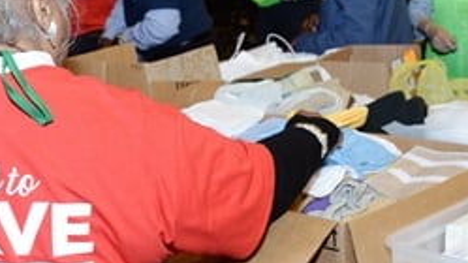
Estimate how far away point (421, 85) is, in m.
1.845
